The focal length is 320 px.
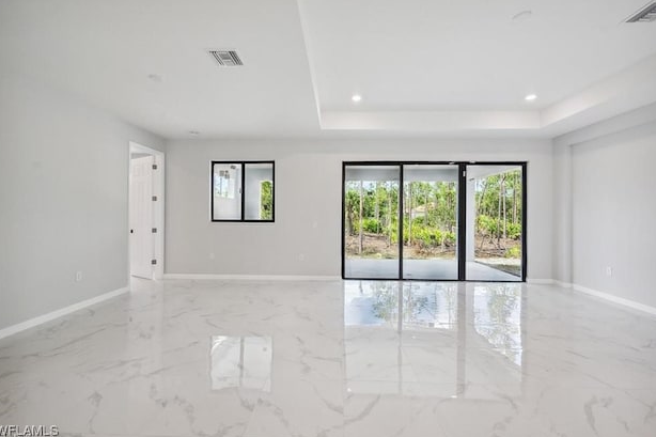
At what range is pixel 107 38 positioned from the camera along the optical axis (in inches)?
102

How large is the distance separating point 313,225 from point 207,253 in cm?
208

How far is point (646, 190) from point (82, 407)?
6.27 meters

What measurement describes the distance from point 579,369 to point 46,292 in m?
5.24

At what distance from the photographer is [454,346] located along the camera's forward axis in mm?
2981

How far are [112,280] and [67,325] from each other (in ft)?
4.17

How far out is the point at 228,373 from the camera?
7.96ft

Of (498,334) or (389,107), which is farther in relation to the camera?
(389,107)

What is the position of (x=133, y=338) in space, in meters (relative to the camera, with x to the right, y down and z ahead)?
(-1.90, 1.16, 3.10)

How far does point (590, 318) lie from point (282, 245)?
4.57m

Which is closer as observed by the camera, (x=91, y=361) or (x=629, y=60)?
(x=91, y=361)

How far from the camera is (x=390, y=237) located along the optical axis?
6078 millimetres

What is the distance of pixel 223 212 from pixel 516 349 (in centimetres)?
509

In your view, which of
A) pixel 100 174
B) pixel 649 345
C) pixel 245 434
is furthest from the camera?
pixel 100 174

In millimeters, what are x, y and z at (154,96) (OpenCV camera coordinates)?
(-2106, -1480, 3850)

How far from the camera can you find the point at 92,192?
13.9 ft

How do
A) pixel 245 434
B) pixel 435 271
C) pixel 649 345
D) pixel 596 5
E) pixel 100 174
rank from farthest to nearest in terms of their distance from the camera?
pixel 435 271
pixel 100 174
pixel 649 345
pixel 596 5
pixel 245 434

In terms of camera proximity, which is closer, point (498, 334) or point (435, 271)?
point (498, 334)

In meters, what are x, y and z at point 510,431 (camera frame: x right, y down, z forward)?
(1.03, 1.20, 1.82)

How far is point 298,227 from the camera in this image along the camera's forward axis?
235 inches

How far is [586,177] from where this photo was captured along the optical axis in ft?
16.9

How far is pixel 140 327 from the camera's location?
340 cm

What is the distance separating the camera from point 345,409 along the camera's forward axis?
1.99 m
